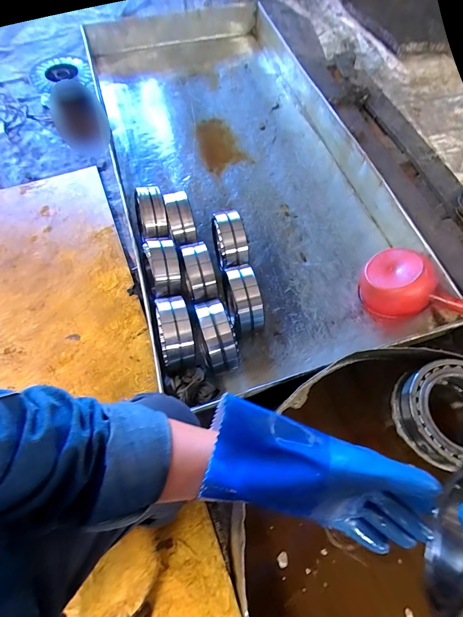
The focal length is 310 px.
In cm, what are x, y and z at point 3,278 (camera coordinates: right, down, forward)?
(-77.4, -10.2, 105.6)

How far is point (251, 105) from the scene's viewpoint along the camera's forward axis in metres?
1.11

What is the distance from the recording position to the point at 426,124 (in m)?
1.23

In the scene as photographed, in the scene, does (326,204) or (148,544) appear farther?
(326,204)

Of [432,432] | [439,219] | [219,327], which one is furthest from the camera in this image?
[439,219]

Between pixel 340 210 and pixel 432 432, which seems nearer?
pixel 432 432

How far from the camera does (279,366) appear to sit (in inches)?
29.91

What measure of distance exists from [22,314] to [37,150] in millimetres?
1303

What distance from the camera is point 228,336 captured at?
2.182 ft

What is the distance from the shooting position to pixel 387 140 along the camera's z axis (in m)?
1.12

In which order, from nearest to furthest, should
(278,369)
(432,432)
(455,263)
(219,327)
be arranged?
(432,432) → (219,327) → (278,369) → (455,263)

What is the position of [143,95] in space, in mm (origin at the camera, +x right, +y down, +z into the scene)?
(-397, -958, 1417)

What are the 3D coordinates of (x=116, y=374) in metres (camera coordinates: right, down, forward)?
(-0.324, 0.185, 0.870)

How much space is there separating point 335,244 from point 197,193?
1.540 feet

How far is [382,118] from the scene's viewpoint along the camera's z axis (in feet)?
3.70

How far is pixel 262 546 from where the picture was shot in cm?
44.0

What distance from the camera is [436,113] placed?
1.25 metres

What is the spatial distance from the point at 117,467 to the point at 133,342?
670mm

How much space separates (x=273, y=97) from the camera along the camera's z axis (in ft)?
3.60

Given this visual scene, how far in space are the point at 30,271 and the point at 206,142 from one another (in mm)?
740

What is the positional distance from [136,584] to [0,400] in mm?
679

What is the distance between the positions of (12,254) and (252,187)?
877 mm
